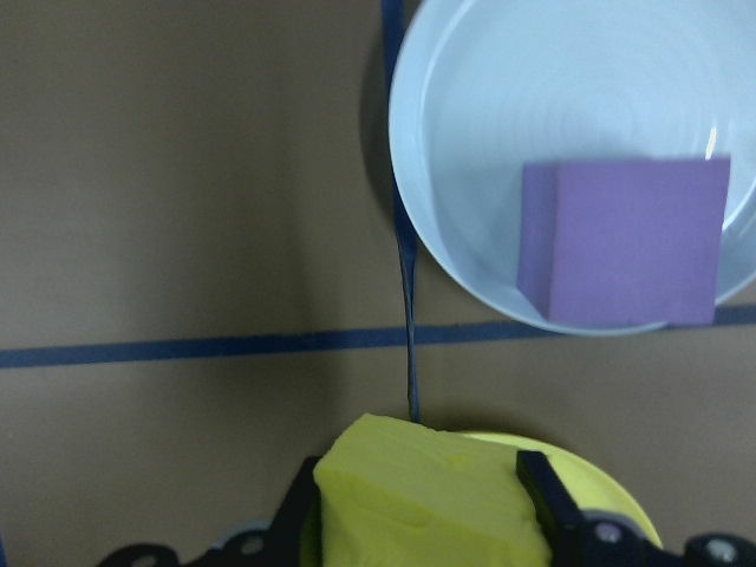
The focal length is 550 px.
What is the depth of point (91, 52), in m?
0.259
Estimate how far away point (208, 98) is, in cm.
25.9
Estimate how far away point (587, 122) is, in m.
0.250
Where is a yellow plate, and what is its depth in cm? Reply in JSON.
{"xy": [613, 495], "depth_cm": 27.1}
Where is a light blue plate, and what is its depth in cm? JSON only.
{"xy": [473, 119], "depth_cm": 25.1}
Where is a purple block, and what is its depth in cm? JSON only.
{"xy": [626, 242], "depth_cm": 19.7}
